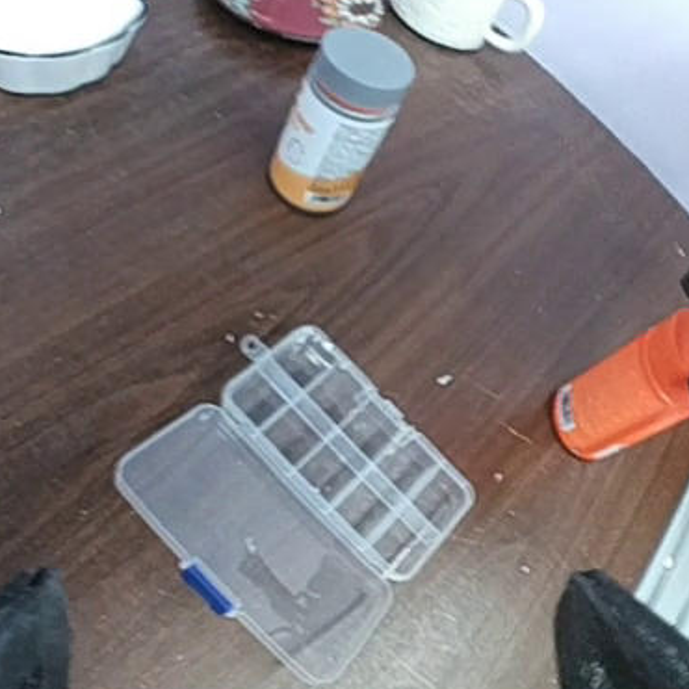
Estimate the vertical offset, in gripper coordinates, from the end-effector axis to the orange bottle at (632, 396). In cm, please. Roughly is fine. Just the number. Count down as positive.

9

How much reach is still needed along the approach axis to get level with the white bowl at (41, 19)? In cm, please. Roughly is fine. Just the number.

37

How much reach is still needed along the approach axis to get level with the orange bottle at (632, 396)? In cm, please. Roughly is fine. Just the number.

19

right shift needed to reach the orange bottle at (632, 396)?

Yes

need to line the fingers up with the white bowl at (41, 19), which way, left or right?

left

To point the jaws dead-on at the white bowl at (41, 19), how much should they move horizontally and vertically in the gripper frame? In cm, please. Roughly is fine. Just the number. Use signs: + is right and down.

(-20, -10)

